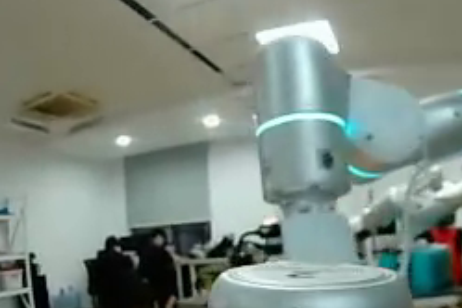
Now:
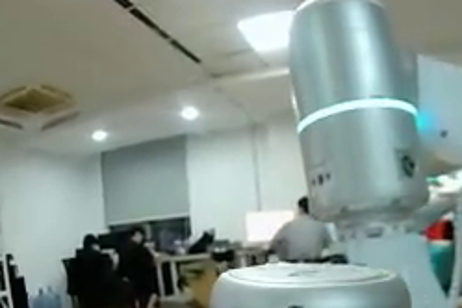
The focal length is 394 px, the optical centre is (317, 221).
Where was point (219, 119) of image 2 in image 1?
[240, 127]
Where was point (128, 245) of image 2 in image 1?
[150, 248]
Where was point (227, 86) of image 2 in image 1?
[247, 94]
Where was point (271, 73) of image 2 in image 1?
hidden
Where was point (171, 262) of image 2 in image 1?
[190, 265]
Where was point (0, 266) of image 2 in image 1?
[23, 264]
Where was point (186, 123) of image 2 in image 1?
[208, 130]
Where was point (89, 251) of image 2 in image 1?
[111, 252]
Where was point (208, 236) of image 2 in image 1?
[228, 241]
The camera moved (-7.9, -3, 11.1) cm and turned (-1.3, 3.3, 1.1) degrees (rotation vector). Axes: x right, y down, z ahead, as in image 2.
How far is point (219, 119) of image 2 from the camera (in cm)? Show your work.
Match in image 1: (240, 127)
Lens distortion: too large to triangulate
Depth ≈ 490.2 cm
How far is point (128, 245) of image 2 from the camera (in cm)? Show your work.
Match in image 1: (150, 248)
Lens distortion: too large to triangulate
Depth ≈ 469.1 cm
